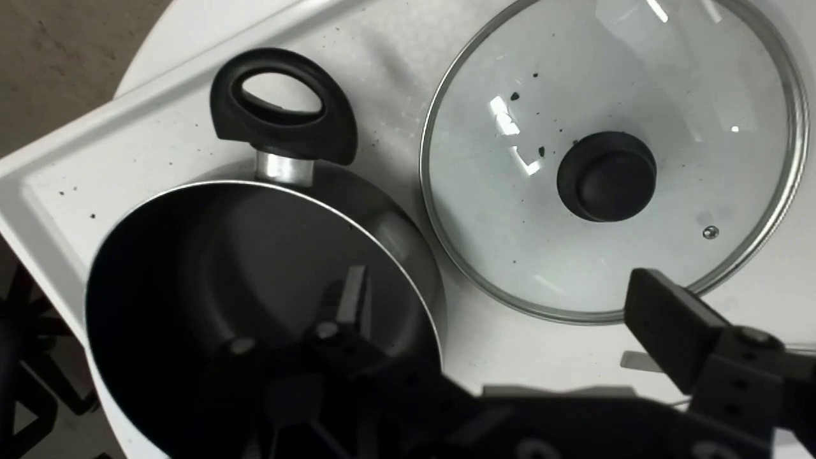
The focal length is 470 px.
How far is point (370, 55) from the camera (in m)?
0.33
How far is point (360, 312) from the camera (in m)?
0.13
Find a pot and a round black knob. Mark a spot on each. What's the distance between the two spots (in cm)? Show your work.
Pot: at (225, 260), depth ≈ 41.4 cm
Round black knob: at (607, 169), depth ≈ 27.9 cm
Difference in the image plane ≈ 28.8 cm
Depth difference = 41.4 − 27.9 = 13.5 cm
Straight-line distance = √(difference in the image plane² + depth difference²) = √(28.8² + 13.5²) = 31.8 cm
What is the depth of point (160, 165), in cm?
39.1
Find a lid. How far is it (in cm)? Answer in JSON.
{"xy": [616, 139], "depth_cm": 28.7}
